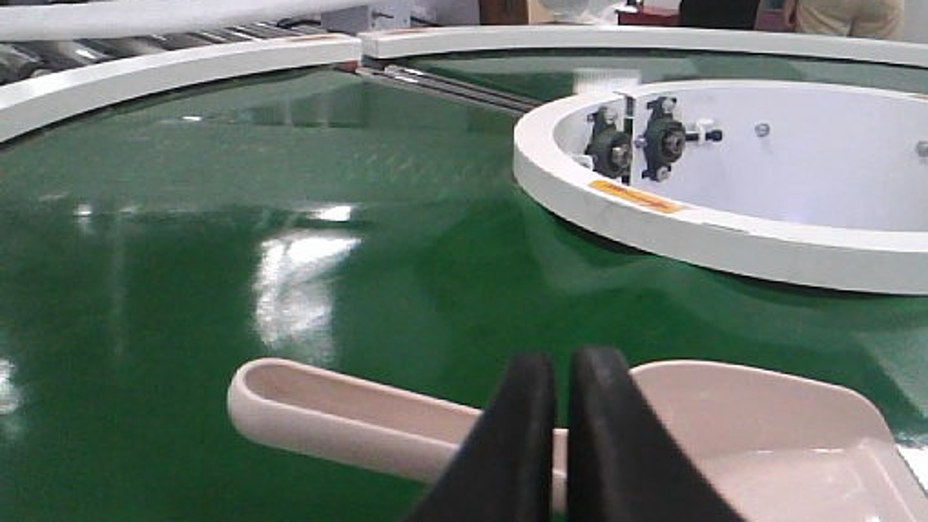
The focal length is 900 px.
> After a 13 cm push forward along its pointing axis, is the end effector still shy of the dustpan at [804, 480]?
yes
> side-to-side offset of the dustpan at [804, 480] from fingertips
right 11.5 cm
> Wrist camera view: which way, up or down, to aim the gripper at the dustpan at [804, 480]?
down
